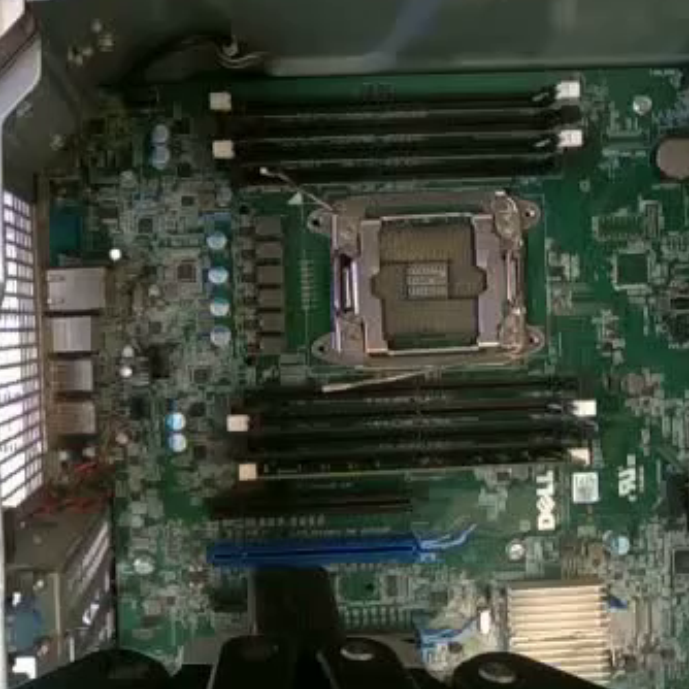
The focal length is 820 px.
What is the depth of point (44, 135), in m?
0.270
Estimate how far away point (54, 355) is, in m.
0.334
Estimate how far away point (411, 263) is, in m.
0.356
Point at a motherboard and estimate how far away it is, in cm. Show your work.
Location: (407, 333)
Edge pixels: (391, 77), (406, 640)
Size in the image = sqrt((406 - 391)^2 + (640 - 77)^2) = 563 px
Physical size ≈ 24.8 cm
Depth = focal length * physical size / size in the image = 820 * 24.8 / 563 = 36.1 cm
